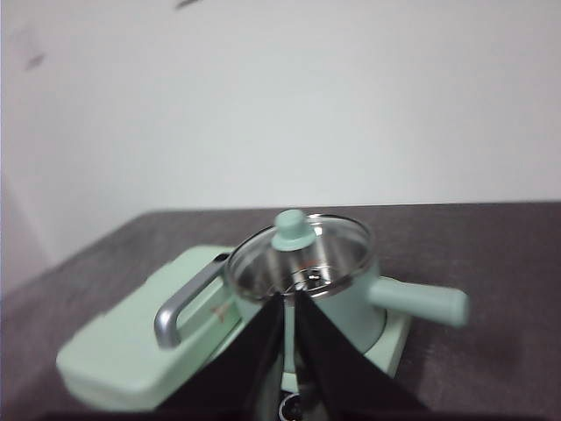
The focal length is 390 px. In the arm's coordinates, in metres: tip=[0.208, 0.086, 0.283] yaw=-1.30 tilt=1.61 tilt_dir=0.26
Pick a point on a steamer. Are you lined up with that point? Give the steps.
Steamer: at (337, 307)
Going straight down, the gripper lands: below the image
Gap right in the image: about 0.011 m
Gap up in the image: about 0.198 m
Image right, in the arm's axes = (cos(yaw), sin(yaw)) = (cos(-1.30), sin(-1.30)) = (0.267, -0.964)
Image up, in the arm's axes = (-sin(yaw), cos(yaw)) = (0.964, 0.267)
Move = gap right * image right + gap up * image up = 0.011 * (0.267, -0.964) + 0.198 * (0.964, 0.267) = (0.194, 0.042) m
New position = tip + move = (0.208, 0.086) + (0.194, 0.042) = (0.402, 0.128) m
Distance to move = sqrt(0.194^2 + 0.042^2) = 0.198 m
Lined up (within 0.02 m)? 0.198 >= 0.02, so no
